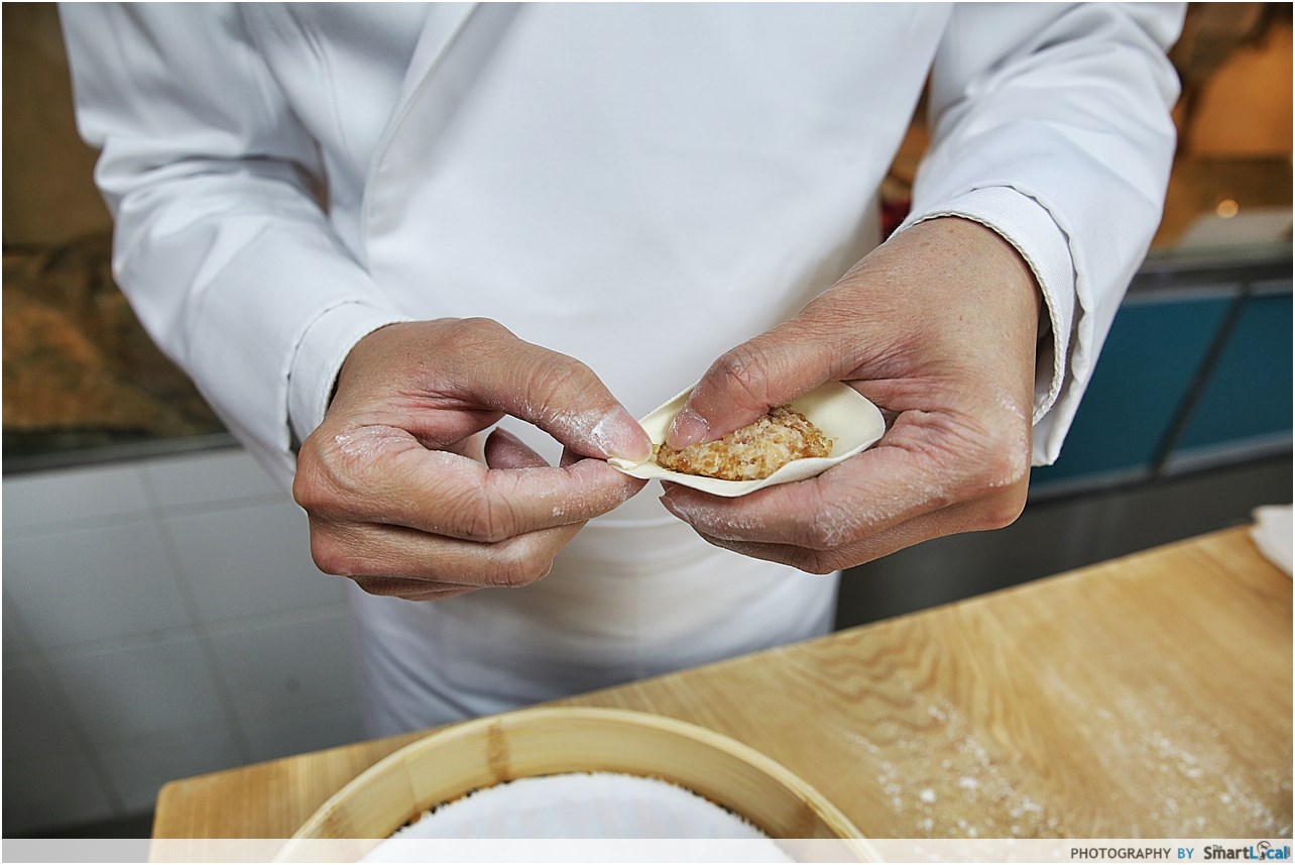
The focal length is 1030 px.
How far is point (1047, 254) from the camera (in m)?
0.292
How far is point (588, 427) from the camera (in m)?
0.264
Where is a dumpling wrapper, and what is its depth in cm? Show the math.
Location: (815, 405)
Edges: (615, 467), (883, 420)
Span in pixels = √((883 − 615)² + (467 − 420)²) = 272 px
Real span ≈ 8.0 cm
Depth = focal length × real span / span in pixels = 1030 × 8.0 / 272 = 30.3 cm
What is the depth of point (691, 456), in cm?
28.7
